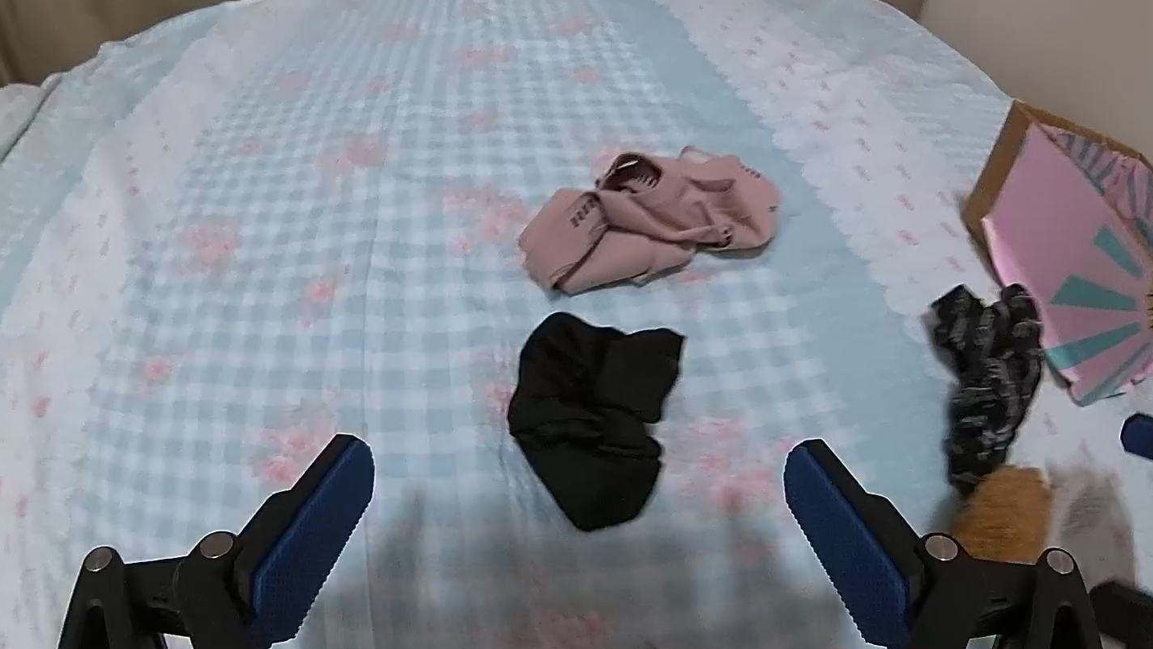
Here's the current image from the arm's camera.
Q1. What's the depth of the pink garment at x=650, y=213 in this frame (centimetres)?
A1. The pink garment at x=650, y=213 sits about 21.9 centimetres away.

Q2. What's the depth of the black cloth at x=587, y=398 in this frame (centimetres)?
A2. The black cloth at x=587, y=398 sits about 15.9 centimetres away.

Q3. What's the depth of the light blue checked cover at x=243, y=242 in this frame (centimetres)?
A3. The light blue checked cover at x=243, y=242 sits about 22.2 centimetres away.

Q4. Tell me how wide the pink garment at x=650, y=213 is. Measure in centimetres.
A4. Somewhere near 5.8 centimetres.

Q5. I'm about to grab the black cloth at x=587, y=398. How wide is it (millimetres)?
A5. Just about 46 millimetres.

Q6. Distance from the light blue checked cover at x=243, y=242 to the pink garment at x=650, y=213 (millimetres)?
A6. That's roughly 213 millimetres.

